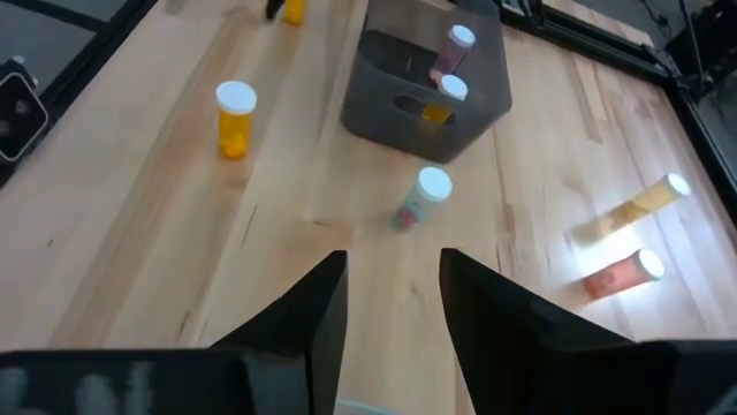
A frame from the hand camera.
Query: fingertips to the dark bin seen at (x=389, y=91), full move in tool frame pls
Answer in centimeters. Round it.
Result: right by 1 centimeter, up by 4 centimeters and forward by 22 centimeters
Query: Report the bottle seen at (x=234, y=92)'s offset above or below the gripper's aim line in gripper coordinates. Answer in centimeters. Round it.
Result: up by 4 centimeters
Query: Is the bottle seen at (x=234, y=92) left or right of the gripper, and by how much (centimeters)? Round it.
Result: left by 10 centimeters
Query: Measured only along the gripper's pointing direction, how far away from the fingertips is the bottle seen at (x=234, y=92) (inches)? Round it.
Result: 7 inches
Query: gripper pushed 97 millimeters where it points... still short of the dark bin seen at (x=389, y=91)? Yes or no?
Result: yes
